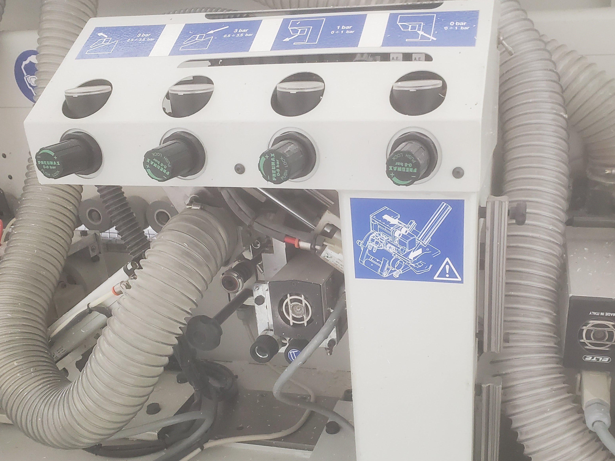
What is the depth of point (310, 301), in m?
0.65
